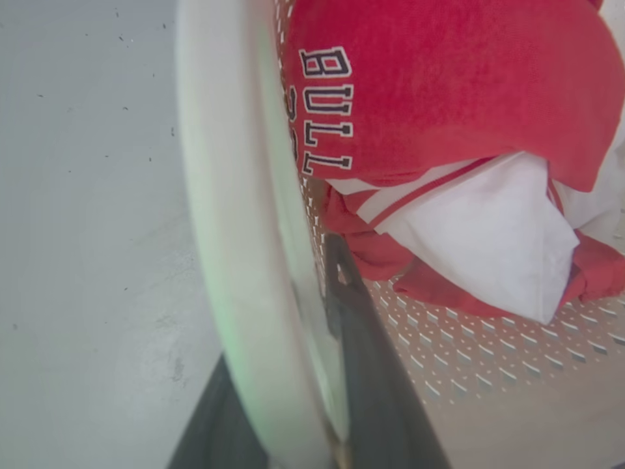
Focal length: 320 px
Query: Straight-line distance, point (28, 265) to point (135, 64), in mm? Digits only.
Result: 170
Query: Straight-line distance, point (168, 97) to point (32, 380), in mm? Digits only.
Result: 254
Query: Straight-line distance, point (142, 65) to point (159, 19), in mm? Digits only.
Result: 31
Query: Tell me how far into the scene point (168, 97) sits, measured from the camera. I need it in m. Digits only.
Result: 0.217
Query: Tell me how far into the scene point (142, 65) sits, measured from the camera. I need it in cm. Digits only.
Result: 20.9
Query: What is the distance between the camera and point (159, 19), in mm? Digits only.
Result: 201
